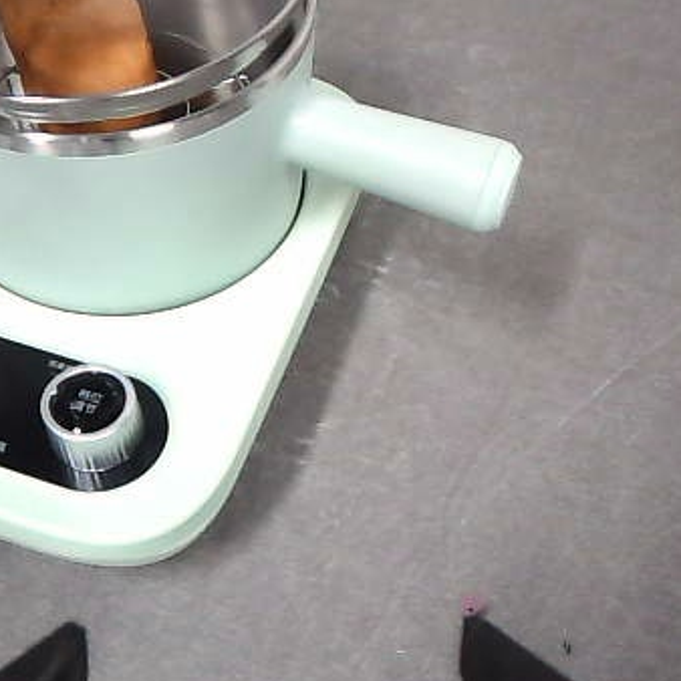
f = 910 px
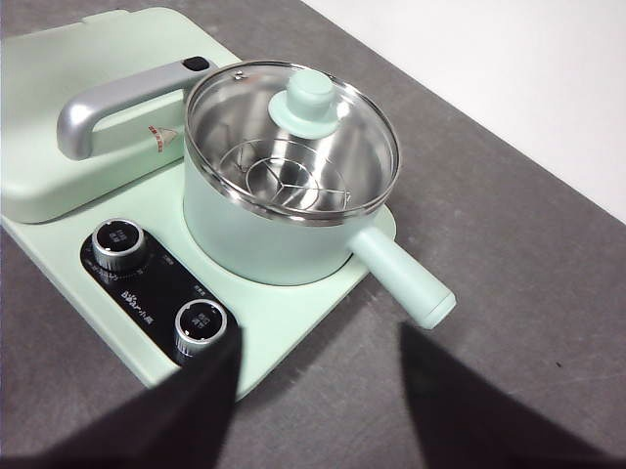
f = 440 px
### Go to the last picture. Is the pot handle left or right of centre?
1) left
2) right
1)

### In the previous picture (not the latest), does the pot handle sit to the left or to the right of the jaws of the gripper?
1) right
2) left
1)

